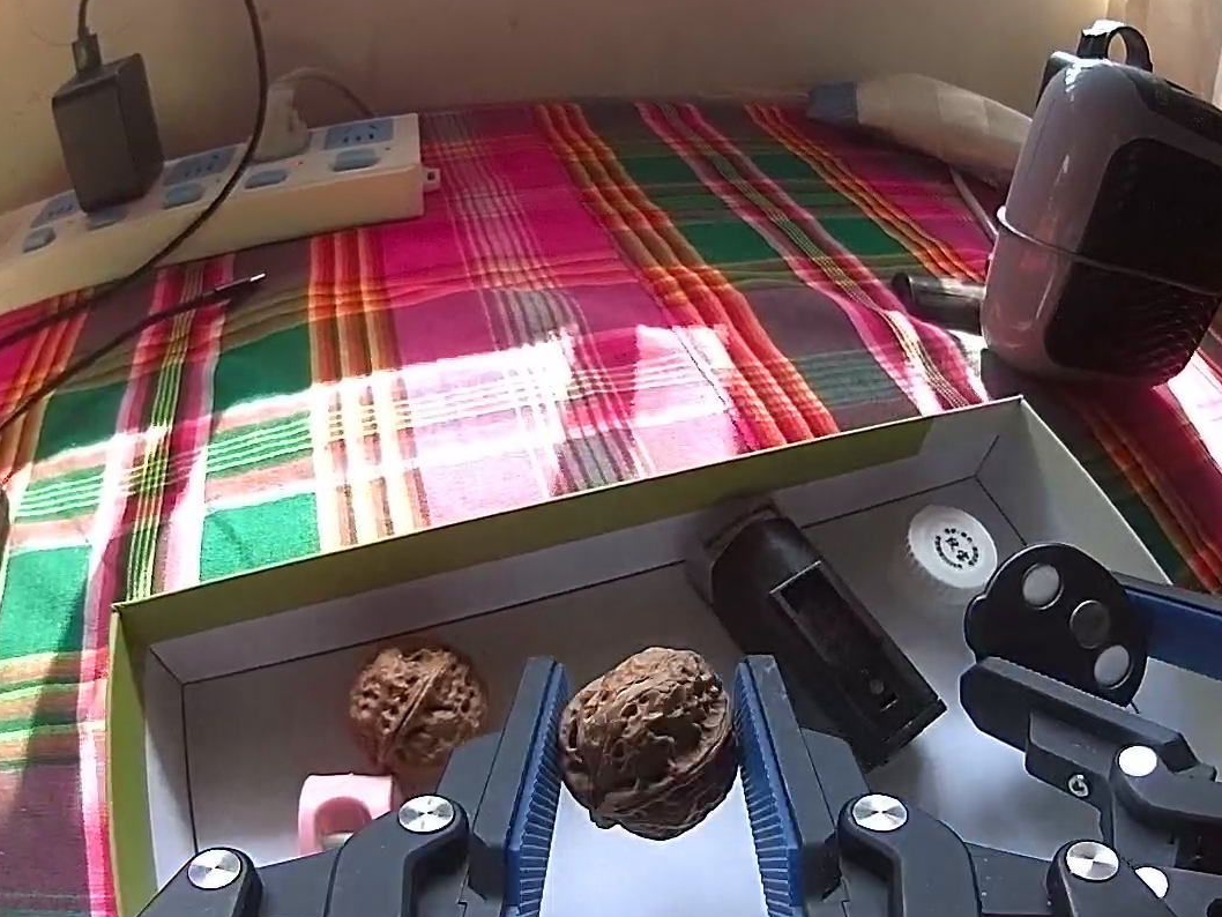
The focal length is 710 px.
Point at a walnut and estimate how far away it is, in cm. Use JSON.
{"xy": [646, 744], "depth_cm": 9.8}
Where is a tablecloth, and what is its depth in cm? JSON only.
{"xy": [603, 312], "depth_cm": 24.4}
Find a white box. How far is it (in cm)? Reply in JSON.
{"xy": [984, 450], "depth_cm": 20.0}
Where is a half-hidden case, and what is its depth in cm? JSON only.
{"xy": [343, 803], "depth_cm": 11.2}
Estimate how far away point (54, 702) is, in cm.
12.9
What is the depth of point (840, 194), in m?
0.347
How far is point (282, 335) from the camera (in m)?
0.222
